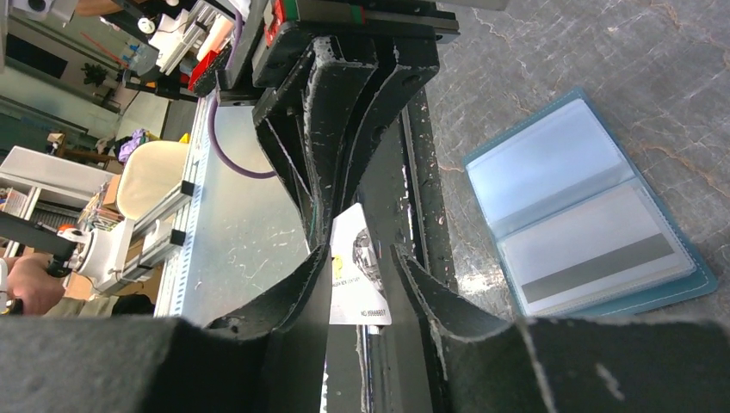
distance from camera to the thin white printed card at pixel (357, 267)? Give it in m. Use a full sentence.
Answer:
The camera sees the thin white printed card at pixel (357, 267) at a depth of 0.173 m.
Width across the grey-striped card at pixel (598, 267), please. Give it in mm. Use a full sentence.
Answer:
A gripper closing on the grey-striped card at pixel (598, 267) needs an opening of about 59 mm.
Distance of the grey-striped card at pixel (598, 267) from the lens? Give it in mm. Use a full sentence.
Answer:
Along the camera's viewing axis, the grey-striped card at pixel (598, 267) is 225 mm out.
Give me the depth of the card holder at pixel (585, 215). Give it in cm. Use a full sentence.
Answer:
The card holder at pixel (585, 215) lies at roughly 23.8 cm from the camera.
